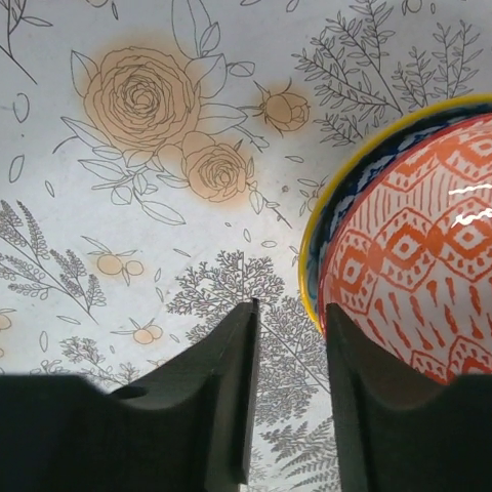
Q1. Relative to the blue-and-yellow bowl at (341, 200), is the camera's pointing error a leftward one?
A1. yes

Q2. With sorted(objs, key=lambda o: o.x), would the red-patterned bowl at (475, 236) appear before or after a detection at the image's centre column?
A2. after

